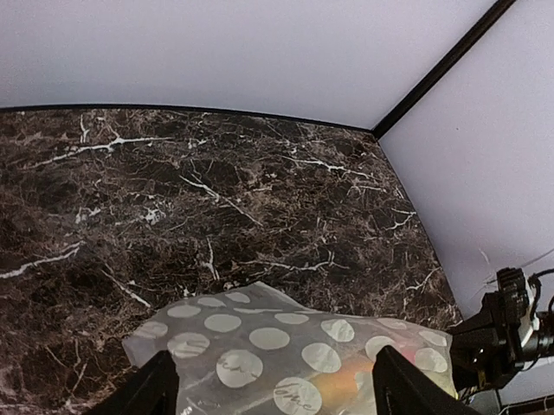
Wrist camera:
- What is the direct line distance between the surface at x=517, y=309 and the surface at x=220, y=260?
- 0.40 meters.
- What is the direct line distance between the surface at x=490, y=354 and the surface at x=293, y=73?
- 0.64 meters.
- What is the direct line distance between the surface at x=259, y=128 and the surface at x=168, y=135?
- 0.22 meters.
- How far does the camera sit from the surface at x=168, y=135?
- 0.53 meters.
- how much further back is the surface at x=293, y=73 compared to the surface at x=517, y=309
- 0.44 meters.
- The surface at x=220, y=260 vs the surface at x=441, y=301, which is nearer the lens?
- The surface at x=220, y=260.
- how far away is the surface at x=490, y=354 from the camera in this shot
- 0.22 meters.
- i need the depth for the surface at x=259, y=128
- 0.66 meters.
